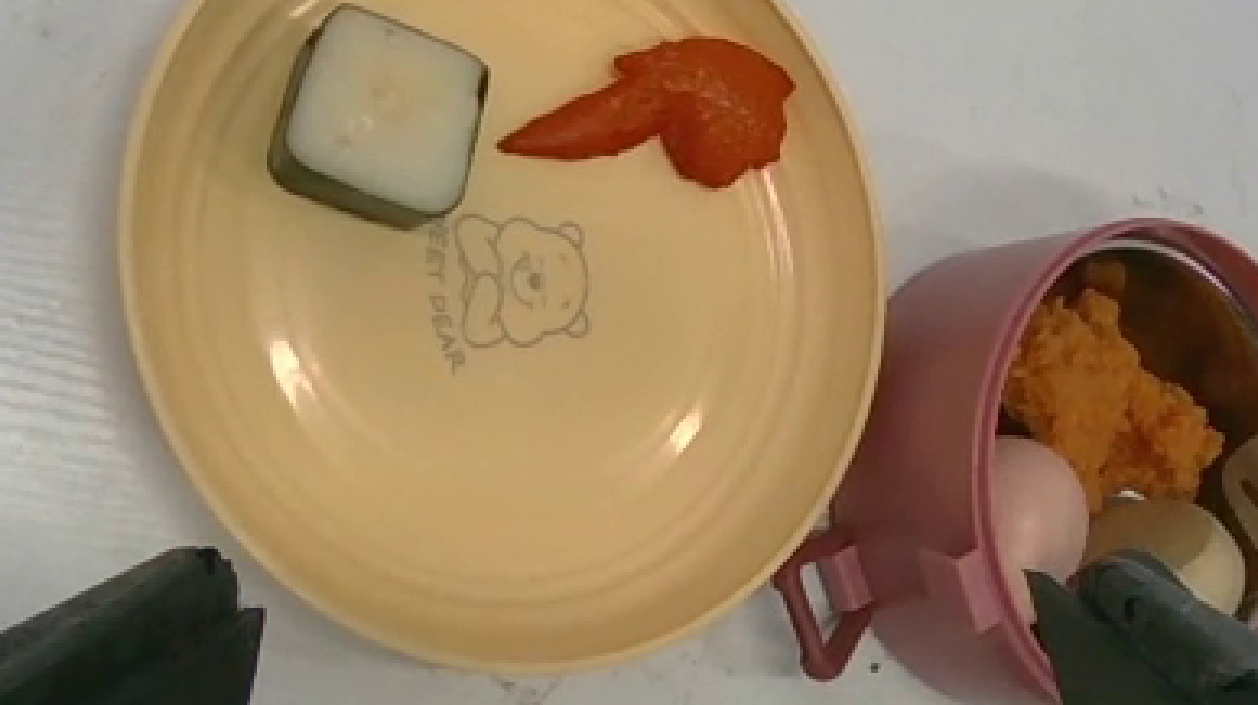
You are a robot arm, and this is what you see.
Query: What's the grasp width for the white cube?
A: 4 cm
B: 2 cm
C: 7 cm
D: 1 cm
Result: A
Query: Distance between the yellow plate at pixel x=469, y=440 and the white cube at pixel x=378, y=115 please
A: 2 cm
B: 4 cm
C: 1 cm
D: 8 cm
Result: D
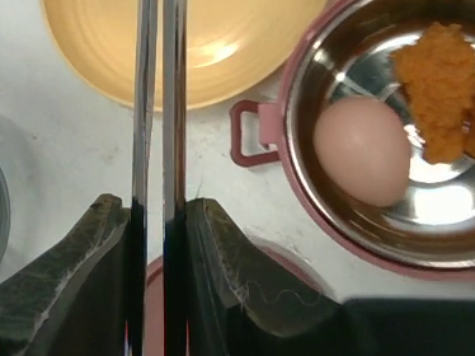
Query: What's the grasp width for the egg?
A: 4 cm
B: 9 cm
Result: A
Query: Distance between the yellow plate at pixel x=241, y=24 and the open container at pixel x=283, y=151 please
A: 2 cm
B: 11 cm
C: 5 cm
Result: B
